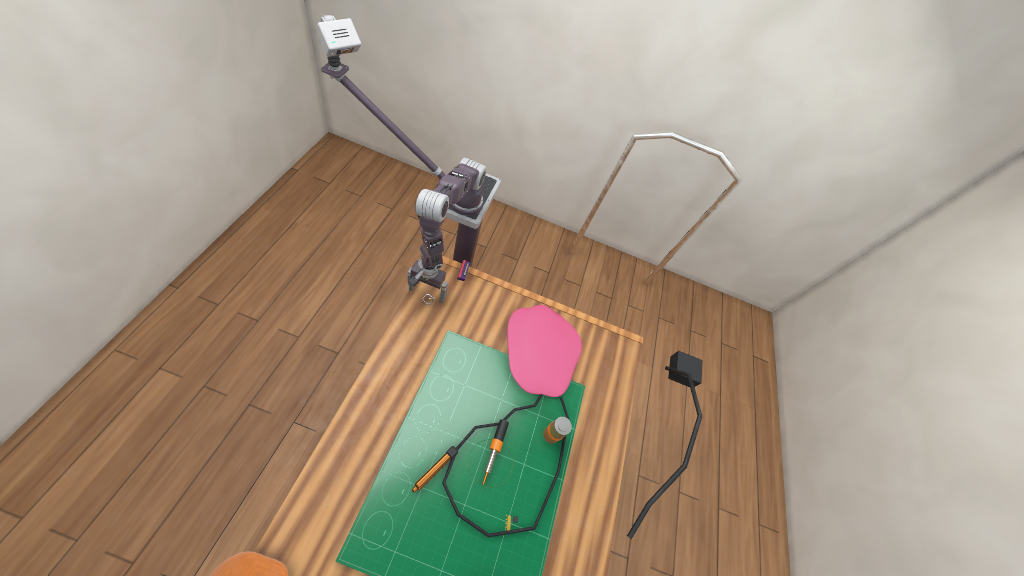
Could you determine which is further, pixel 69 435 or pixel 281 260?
pixel 281 260

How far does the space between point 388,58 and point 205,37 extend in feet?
2.82

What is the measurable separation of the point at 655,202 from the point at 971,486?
1.77 metres

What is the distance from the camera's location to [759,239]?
2447mm

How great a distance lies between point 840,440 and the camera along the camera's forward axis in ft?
6.54

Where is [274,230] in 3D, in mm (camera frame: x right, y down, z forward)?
(-1381, -334, 2358)

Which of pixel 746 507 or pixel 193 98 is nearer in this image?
pixel 193 98

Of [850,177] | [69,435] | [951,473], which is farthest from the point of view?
[850,177]

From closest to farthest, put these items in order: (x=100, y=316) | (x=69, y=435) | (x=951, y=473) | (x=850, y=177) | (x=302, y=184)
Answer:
(x=951, y=473)
(x=69, y=435)
(x=100, y=316)
(x=850, y=177)
(x=302, y=184)

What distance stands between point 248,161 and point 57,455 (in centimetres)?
155.0

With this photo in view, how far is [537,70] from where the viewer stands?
2.08 meters

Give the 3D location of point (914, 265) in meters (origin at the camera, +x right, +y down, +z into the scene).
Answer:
(1.965, -0.110, 1.979)

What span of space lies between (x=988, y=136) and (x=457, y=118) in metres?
2.48

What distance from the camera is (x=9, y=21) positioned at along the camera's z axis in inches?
45.70

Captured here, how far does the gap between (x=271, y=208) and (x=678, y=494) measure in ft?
9.11

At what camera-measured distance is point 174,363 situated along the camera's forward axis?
1.87 metres

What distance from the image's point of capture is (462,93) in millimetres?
2316

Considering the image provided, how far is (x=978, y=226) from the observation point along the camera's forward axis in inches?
69.45

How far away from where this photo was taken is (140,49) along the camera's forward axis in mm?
1514

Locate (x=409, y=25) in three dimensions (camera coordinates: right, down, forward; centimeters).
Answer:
(-53.4, -136.7, 211.1)

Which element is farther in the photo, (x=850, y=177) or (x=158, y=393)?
(x=850, y=177)

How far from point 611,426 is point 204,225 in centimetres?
224.3

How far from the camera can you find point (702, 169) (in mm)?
2217
